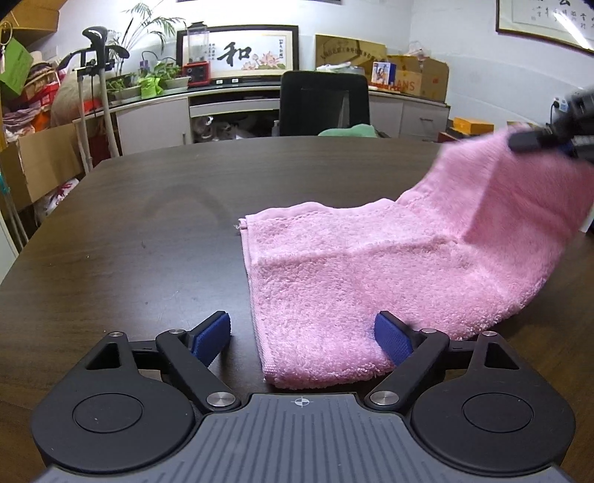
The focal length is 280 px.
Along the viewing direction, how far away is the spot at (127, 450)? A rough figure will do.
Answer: 4 centimeters
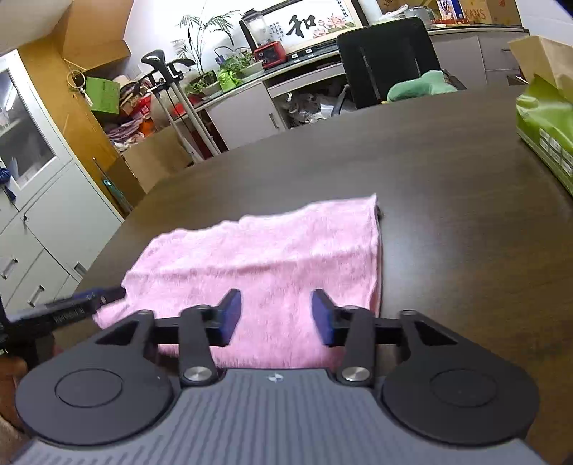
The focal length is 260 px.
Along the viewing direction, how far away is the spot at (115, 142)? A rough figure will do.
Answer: 170 centimeters
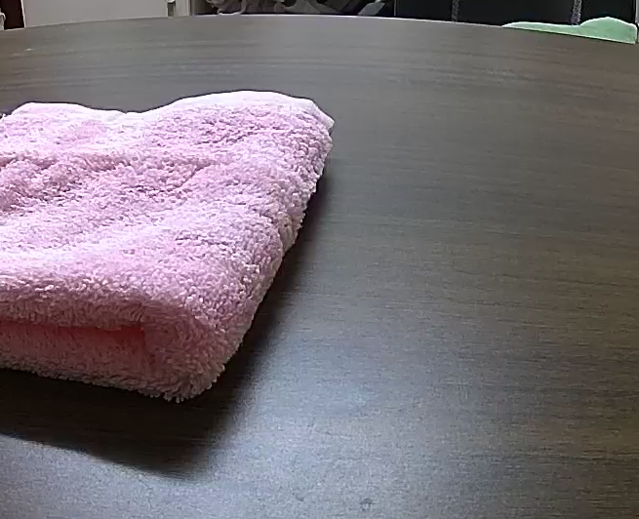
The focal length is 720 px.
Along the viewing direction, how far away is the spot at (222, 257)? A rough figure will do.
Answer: 20 centimeters
